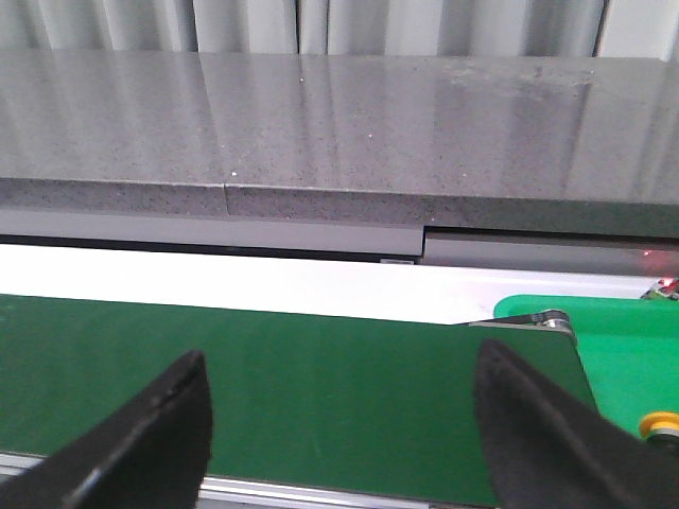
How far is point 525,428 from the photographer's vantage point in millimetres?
88

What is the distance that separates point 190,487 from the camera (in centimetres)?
9.9

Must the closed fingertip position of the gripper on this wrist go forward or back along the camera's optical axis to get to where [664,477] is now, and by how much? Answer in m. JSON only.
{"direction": "back", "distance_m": 0.052}

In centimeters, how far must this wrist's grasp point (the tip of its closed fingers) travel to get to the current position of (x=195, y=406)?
3.4

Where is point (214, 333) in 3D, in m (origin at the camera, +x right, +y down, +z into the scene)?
(-0.094, 0.071, 0.405)

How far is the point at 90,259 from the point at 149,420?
0.582 m

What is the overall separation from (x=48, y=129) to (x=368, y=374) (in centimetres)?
58.0

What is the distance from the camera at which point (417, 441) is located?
32.2cm

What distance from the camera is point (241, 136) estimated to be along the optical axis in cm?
68.6

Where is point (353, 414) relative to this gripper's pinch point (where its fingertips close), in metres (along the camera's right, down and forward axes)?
(0.008, 0.080, 0.224)

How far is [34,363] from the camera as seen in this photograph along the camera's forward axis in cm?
38.2

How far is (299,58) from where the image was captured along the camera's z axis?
3.388ft

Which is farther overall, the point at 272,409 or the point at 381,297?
the point at 381,297

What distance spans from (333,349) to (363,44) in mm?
827

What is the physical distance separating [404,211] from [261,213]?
157 mm

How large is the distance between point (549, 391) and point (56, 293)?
57.3 cm

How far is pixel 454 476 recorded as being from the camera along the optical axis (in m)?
0.302

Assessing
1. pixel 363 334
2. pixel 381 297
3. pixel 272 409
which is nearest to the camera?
pixel 272 409

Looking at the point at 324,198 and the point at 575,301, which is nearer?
the point at 575,301

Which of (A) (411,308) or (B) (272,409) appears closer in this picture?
(B) (272,409)

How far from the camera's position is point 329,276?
1.905 ft

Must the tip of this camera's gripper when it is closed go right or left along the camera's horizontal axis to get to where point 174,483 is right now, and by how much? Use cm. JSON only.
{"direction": "left", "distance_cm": 3.1}

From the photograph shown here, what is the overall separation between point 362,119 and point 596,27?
60.2 centimetres

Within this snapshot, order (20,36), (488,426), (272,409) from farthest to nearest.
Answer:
(20,36), (272,409), (488,426)

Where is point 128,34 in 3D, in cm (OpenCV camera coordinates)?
(-43.7, -43.9, 111.2)

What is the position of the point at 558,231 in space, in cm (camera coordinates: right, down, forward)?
(23.4, -1.1, 55.2)

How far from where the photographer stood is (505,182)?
1.858ft
